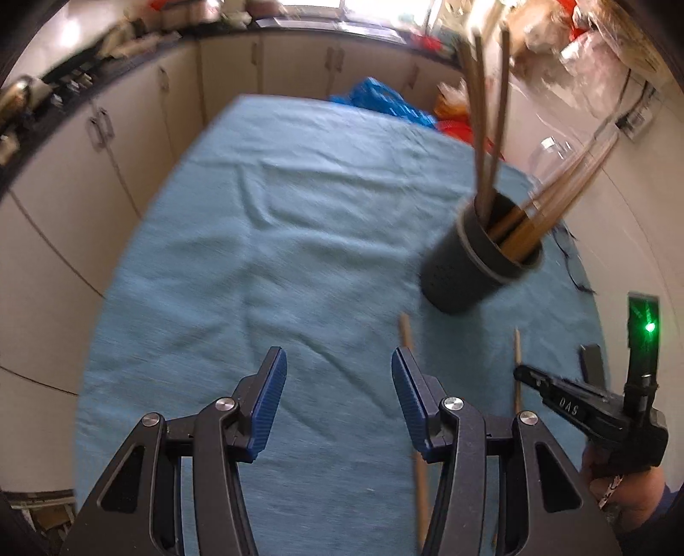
the point at (483, 247) distance to camera = 166 millimetres.
depth difference (the blue bag seen at (380, 99) farther than the point at (274, 137)) = 325 millimetres.
camera range to the holder seen at (470, 265) = 183 millimetres.
the point at (521, 416) distance to camera = 63 millimetres.
farther from viewpoint the loose chopstick seen at (406, 337) vs the point at (413, 100) = The point at (413, 100).
the point at (219, 350) range from camera = 185 millimetres.
